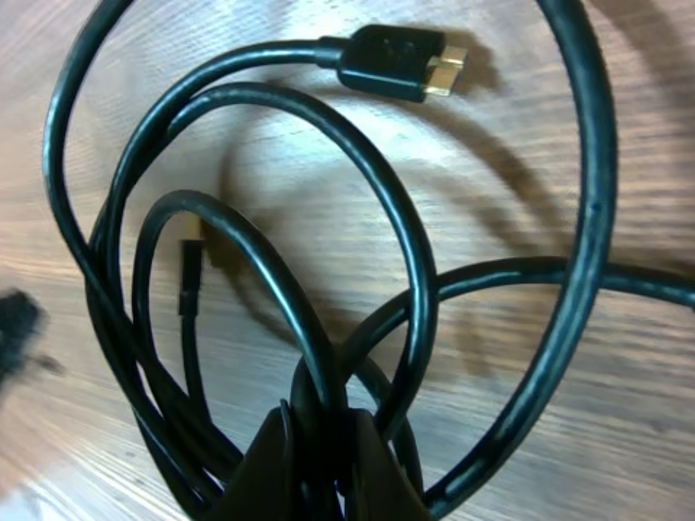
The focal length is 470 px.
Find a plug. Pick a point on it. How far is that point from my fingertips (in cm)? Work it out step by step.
Where the fingertips would meet: at (323, 431), depth ≈ 9.5 cm
Plug: at (401, 64), depth ≈ 9.9 cm
Ahead = object depth − fingertip depth = 9.9 − 9.5 = 0.4 cm
Right of the fingertips ≈ 1.7 cm
Down from the fingertips ≈ -7.6 cm
Straight-line distance = √(ahead² + right² + down²) = √(0.4² + 1.7² + (-7.6)²) = 7.8 cm
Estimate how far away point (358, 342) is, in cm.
11.0
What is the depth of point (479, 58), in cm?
10.3
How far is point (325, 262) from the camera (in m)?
0.147
